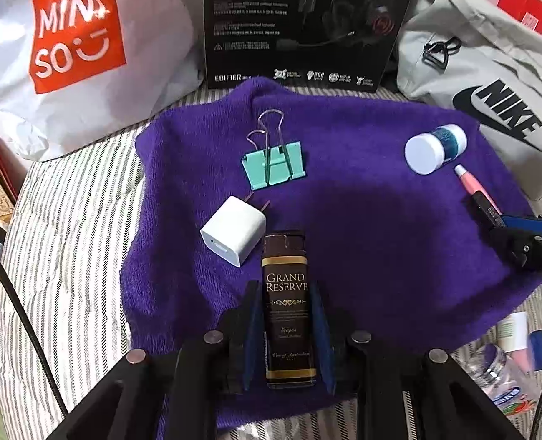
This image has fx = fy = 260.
### What's the camera depth reading for the white charger plug at x=233, y=236?
5.4 inches

### Determine whether the spot at pixel x=163, y=226 or the purple towel at x=373, y=225 is closer to the camera.
the spot at pixel x=163, y=226

### The teal binder clip at x=273, y=167 to the white charger plug at x=233, y=236, how far?
2.6 inches

### How far is the blue-and-white cylinder at x=435, y=148 to the black headset box at x=310, y=4?
7.0 inches

### At what distance from the camera does the pink pen at x=473, y=183 appear?
7.6 inches

### Depth to the blue-and-white cylinder at x=435, y=148, please.
7.0 inches

### Check whether the distance from the camera to the black headset box at x=310, y=4 exceeds 4.3 inches. Reply YES or NO.
YES

### How far does the spot at pixel x=386, y=380 lie from the point of view of this shot?
2.1 inches

